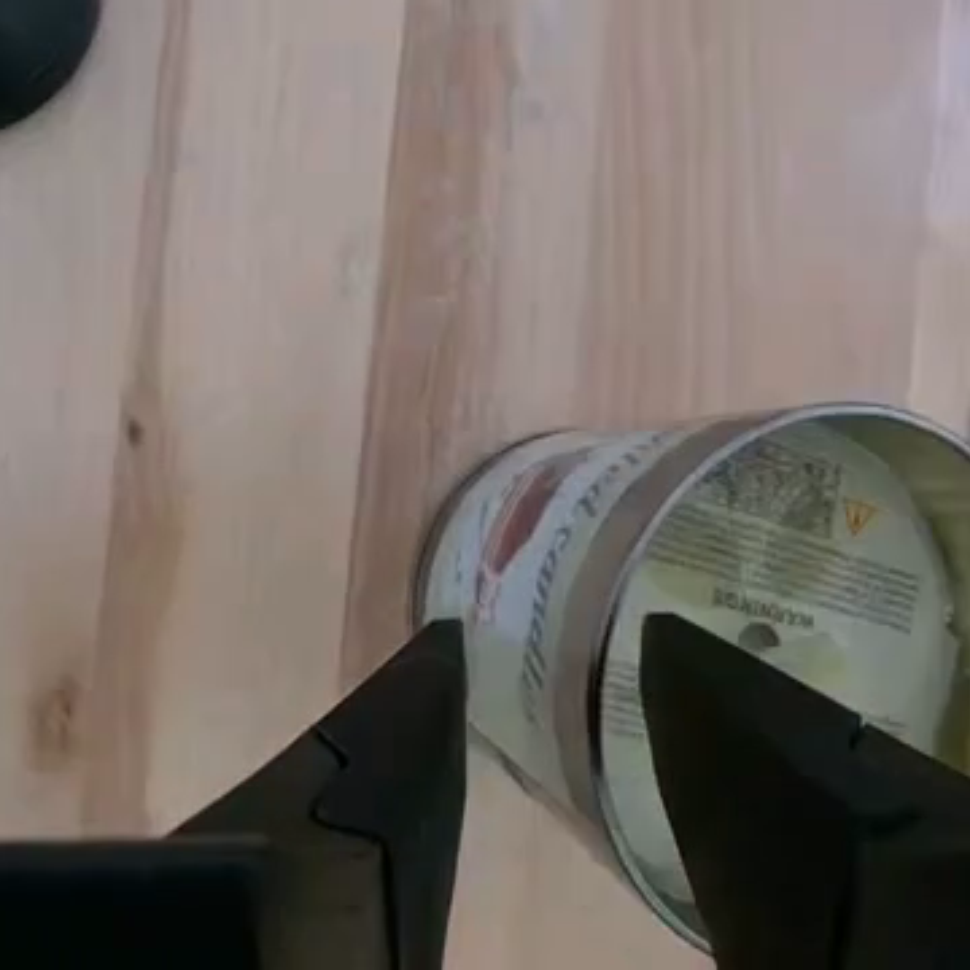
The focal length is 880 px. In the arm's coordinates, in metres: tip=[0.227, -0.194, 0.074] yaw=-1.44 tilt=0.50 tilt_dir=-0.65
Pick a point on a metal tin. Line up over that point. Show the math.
Metal tin: at (551, 524)
Going straight down, the gripper lands at: (368, 579)
Gap right in the picture ≈ 0.012 m
Gap up in the picture ≈ 0.015 m
Picture right, in the arm's axes = (cos(yaw), sin(yaw)) = (cos(-1.44), sin(-1.44)) = (0.130, -0.991)
Picture up, in the arm's axes = (-sin(yaw), cos(yaw)) = (0.991, 0.130)
Move = gap right · picture right + gap up · picture up = 0.012 · (0.130, -0.991) + 0.015 · (0.991, 0.130) = (0.016, -0.010) m
Target = tip + move = (0.227, -0.194) + (0.016, -0.010) = (0.243, -0.204) m
Length of the move = √(0.016² + (-0.010)²) = 0.019 m
Lined up to begin with (within 0.02 m)? 0.019 < 0.02, so yes
